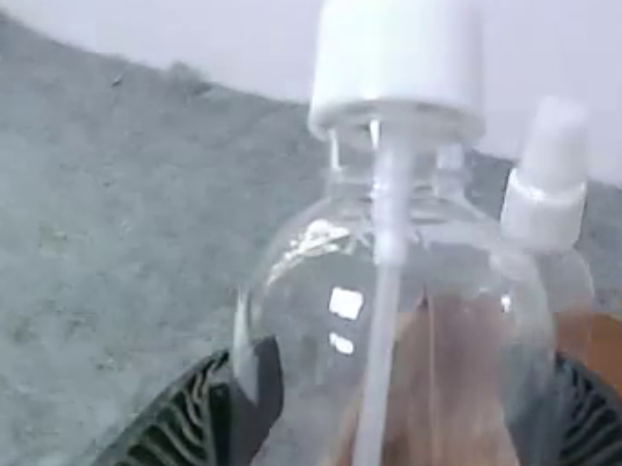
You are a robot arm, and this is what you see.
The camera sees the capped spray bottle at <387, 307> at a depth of 9 cm.
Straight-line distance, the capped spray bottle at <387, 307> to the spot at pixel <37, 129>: 47 cm.
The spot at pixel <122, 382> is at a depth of 35 cm.
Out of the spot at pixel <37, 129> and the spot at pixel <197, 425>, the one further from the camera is the spot at pixel <37, 129>.
